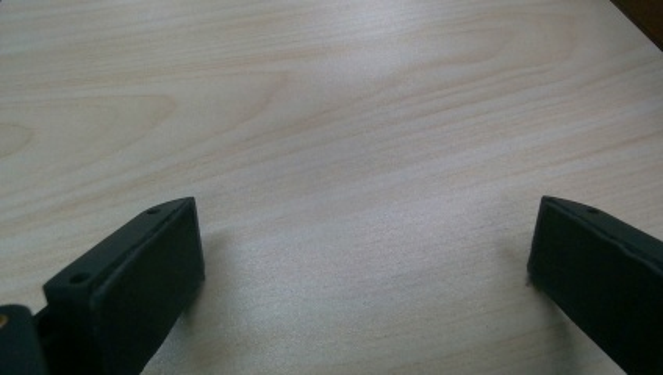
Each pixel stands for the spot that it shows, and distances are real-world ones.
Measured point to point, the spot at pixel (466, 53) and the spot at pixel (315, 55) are 6 centimeters apart.
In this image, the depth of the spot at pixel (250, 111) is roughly 13 centimeters.
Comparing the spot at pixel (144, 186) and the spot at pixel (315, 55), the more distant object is the spot at pixel (315, 55).
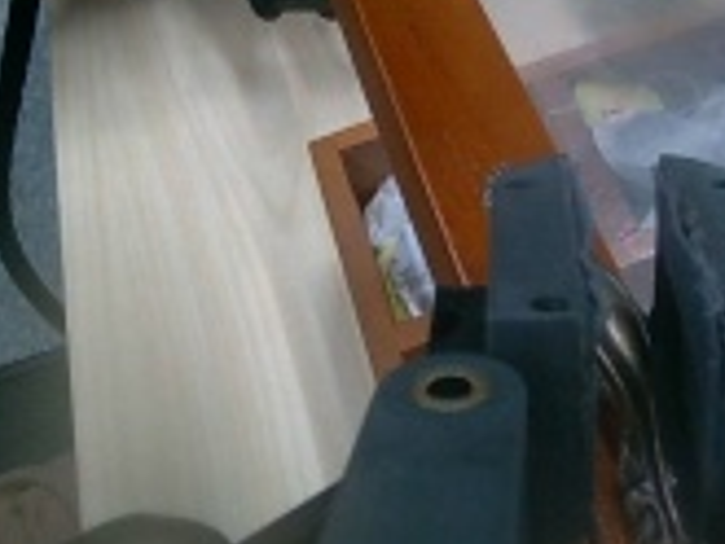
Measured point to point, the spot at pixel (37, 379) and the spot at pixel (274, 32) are 22 centimeters apart.
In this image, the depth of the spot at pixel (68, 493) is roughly 39 centimeters.
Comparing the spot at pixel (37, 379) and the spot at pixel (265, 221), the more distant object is the spot at pixel (37, 379).
